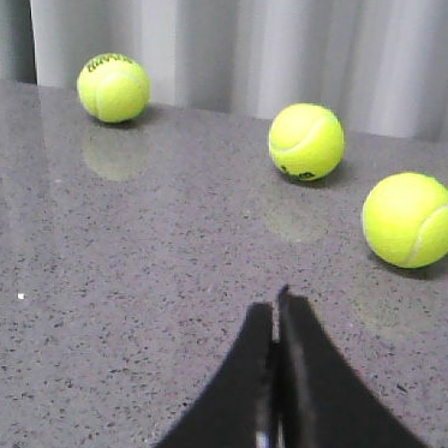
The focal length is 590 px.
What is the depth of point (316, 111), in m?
0.506
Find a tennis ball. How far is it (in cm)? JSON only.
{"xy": [410, 216], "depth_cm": 39.5}
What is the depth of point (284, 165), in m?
0.509
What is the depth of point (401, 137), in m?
0.652
